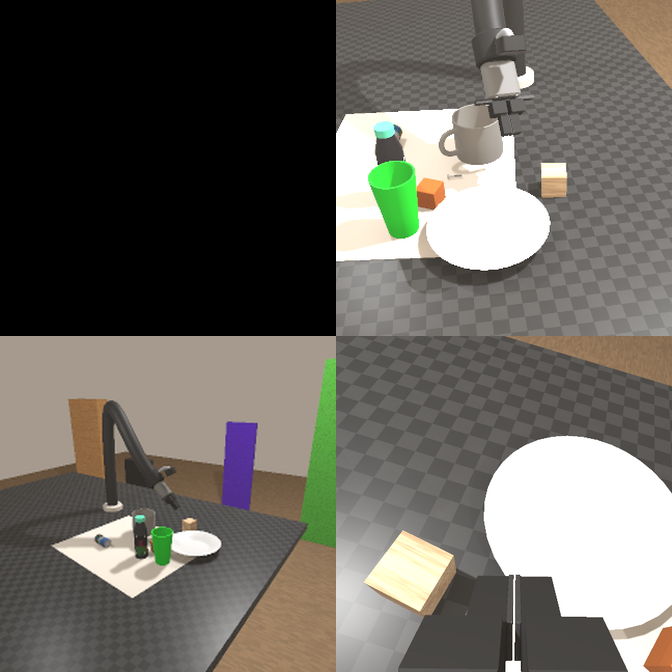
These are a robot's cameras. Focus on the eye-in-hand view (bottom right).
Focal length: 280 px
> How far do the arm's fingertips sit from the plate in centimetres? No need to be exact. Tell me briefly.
Estimated at 16 cm.
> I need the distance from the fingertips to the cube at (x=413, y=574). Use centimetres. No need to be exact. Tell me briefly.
Something like 9 cm.
